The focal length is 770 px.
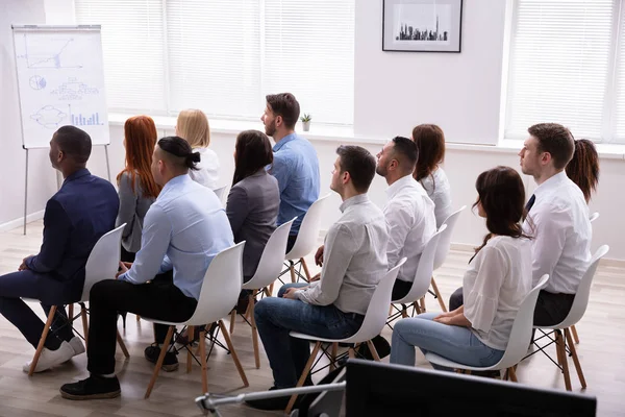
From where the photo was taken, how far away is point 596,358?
4.46m

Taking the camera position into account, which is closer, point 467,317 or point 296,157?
point 467,317

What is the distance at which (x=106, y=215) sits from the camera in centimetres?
412

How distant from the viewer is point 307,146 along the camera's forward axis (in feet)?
16.7

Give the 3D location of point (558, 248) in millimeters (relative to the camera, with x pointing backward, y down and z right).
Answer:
(-3662, 190, 1169)

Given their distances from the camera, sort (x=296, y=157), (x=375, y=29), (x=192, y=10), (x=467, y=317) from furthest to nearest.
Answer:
(x=192, y=10) > (x=375, y=29) > (x=296, y=157) > (x=467, y=317)

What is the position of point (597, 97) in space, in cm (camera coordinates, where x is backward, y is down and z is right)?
(-644, -93, 238)

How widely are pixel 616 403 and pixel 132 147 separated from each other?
2928mm

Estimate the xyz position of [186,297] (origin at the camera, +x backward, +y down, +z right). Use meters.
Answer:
(-3.75, 0.43, -0.61)

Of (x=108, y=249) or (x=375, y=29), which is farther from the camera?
(x=375, y=29)

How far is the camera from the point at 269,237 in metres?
4.31

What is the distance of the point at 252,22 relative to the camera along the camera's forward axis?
7512 mm

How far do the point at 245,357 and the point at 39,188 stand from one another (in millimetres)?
4039

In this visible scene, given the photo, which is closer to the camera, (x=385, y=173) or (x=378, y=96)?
(x=385, y=173)

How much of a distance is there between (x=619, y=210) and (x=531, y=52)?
151 cm

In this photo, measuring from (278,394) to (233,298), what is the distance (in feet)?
7.20

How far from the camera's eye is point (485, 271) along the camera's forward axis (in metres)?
3.14

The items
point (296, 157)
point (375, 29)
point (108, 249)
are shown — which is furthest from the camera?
point (375, 29)

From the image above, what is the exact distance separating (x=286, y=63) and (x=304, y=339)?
434 centimetres

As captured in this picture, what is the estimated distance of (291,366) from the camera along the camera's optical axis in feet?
12.3

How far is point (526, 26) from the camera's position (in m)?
6.51

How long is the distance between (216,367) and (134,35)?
475 centimetres

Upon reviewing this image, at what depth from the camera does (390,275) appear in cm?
335
